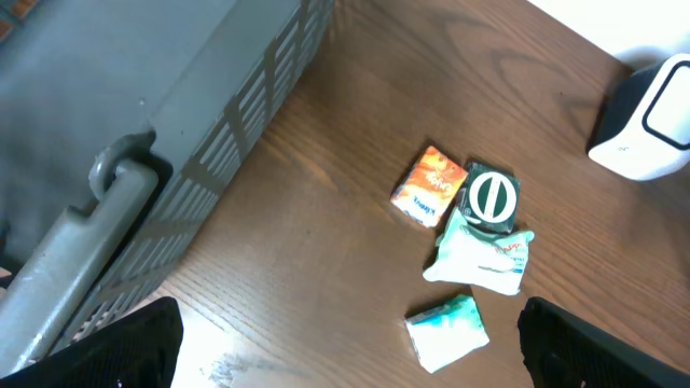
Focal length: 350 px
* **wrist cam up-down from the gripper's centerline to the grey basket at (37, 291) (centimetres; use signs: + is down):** -1.2
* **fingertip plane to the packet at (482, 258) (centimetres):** 22.8
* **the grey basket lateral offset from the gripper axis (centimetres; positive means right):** -7.8
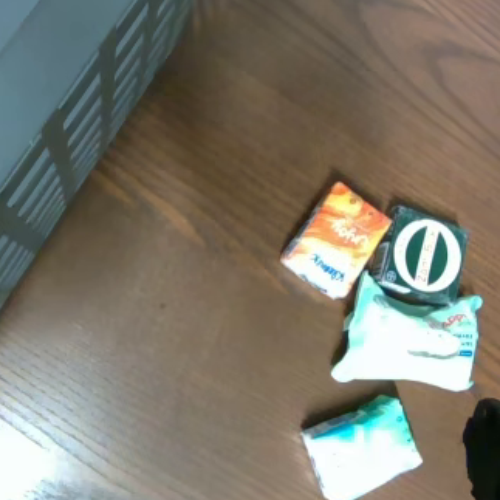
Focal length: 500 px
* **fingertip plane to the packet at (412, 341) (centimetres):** 22.9
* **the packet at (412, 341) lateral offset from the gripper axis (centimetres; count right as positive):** 14.1
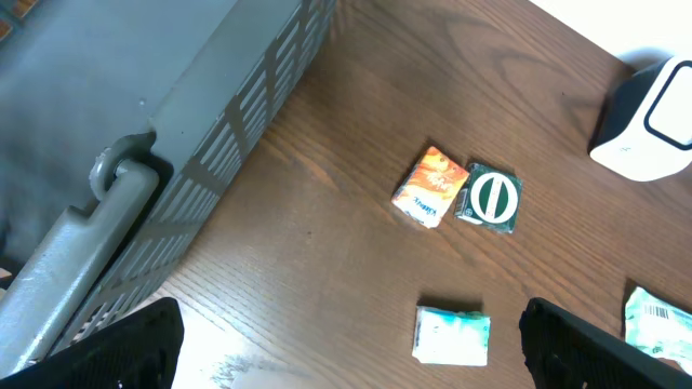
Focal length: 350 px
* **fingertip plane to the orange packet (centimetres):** 26.2
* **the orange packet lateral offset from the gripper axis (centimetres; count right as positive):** 8.2
